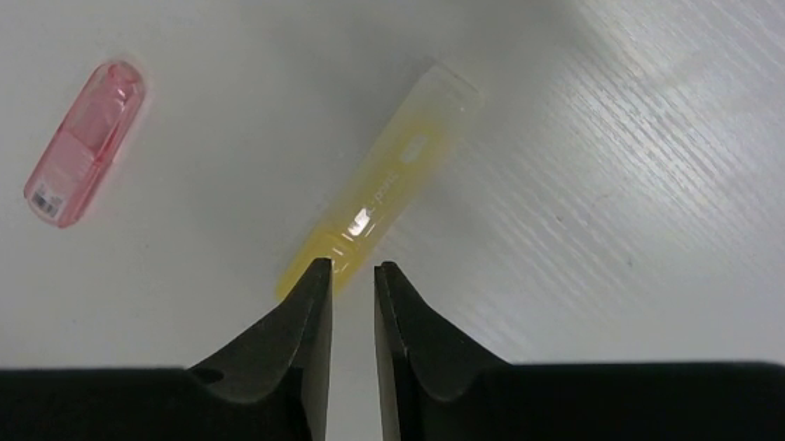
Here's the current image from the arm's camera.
The estimated depth of the pink marker near (79, 156) from the camera is 24 cm.
The estimated depth of the yellow marker near (425, 128) from the camera is 20 cm.
To grasp the pink marker near (79, 156), the gripper must open about 3 cm.
